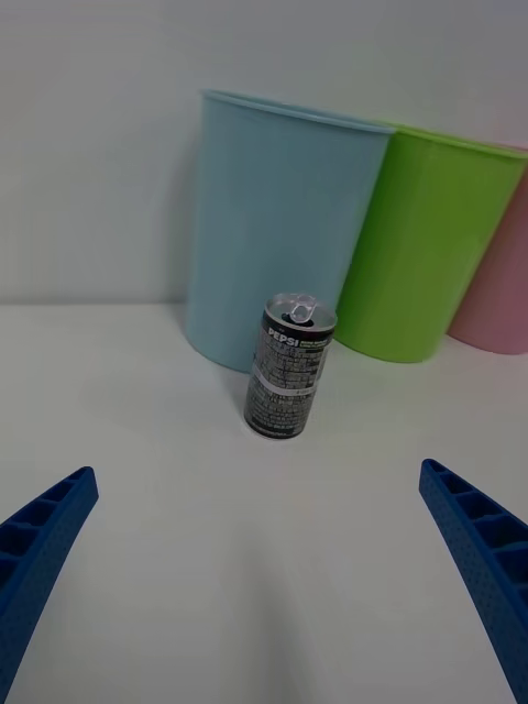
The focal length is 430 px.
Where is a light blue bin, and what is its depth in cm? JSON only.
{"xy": [275, 220], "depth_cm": 33.6}
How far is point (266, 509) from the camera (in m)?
0.276
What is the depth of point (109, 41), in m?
0.357
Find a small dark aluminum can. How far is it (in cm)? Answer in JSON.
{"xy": [288, 367], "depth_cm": 30.3}
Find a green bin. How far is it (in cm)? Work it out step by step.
Position in the image: (429, 259)
Endpoints: (392, 361), (461, 141)
Span in the image = sqrt((461 - 392)^2 + (361 - 141)^2) = 231 px
Real span: about 22.2 cm
Distance from the camera = focal length * real span / span in the image = 430 * 22.2 / 231 = 41.3 cm
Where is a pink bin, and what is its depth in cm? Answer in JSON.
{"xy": [495, 286], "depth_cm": 50.6}
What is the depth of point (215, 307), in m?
0.392
